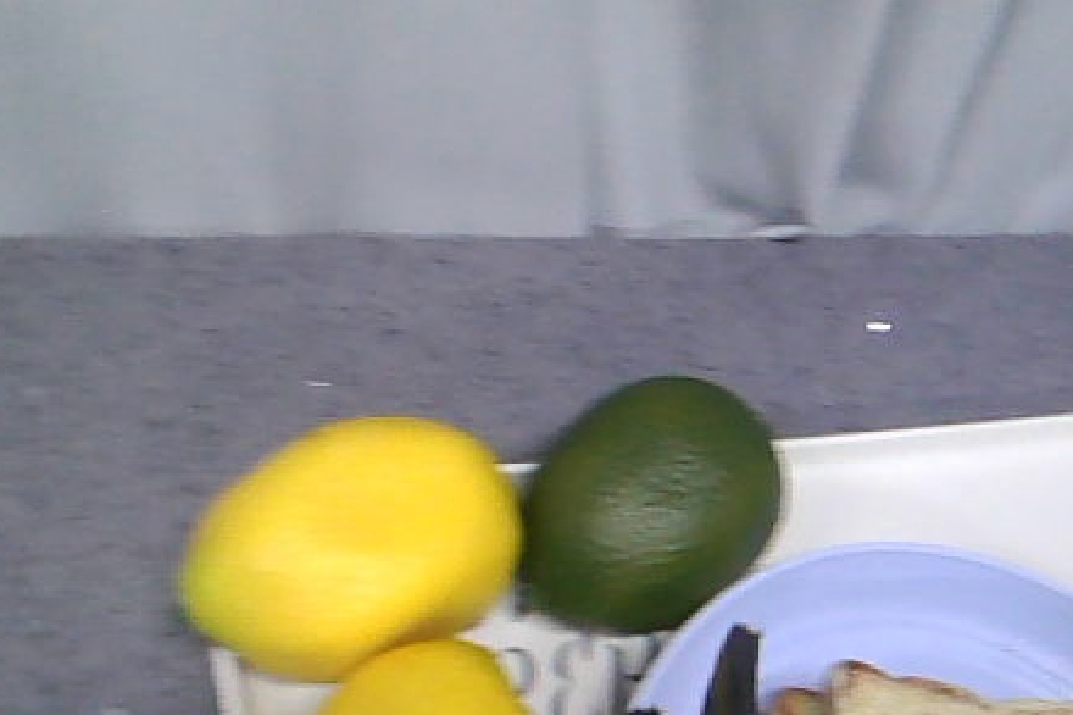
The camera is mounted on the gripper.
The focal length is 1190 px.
Left/right direction to push the plate seen at 932,611 to the green fruit seen at 654,496: left.
The green fruit seen at 654,496 is the target; the vertical direction the plate seen at 932,611 needs to travel in the image is up.
